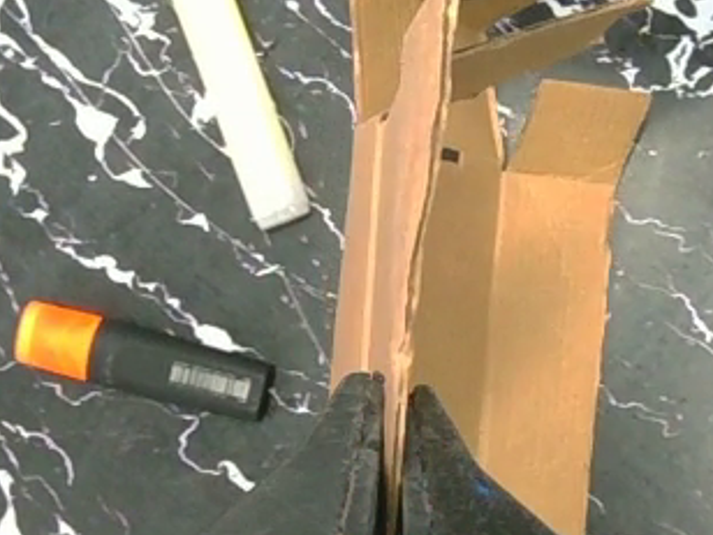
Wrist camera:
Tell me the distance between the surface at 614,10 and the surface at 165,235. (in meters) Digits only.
0.205

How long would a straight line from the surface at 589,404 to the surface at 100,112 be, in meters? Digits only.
0.236

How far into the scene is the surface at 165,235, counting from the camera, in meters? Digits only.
0.422

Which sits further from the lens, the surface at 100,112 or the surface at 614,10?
surface at 100,112

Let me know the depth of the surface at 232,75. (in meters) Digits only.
0.405

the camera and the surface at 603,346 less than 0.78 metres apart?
Yes.

